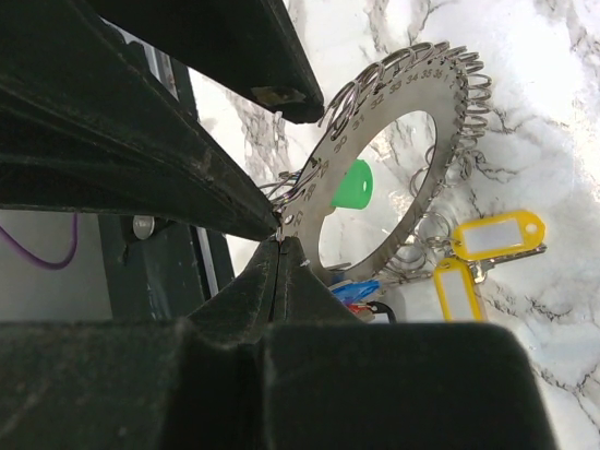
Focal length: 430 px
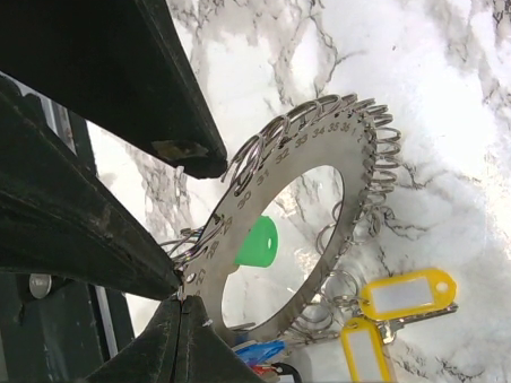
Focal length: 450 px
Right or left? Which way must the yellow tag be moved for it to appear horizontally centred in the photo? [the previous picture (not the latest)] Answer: Left.
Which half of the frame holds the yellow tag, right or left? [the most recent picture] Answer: Right.
